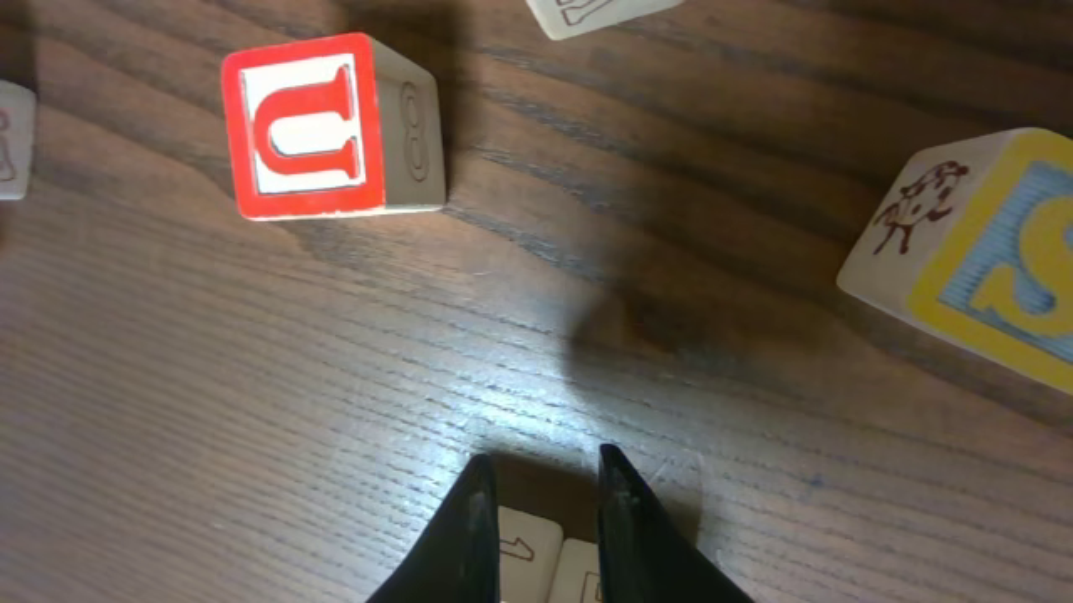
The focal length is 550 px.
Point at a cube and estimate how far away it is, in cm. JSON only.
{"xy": [329, 99], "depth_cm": 9.4}
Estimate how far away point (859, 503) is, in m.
0.115
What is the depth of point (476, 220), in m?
0.123
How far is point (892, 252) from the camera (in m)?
0.090
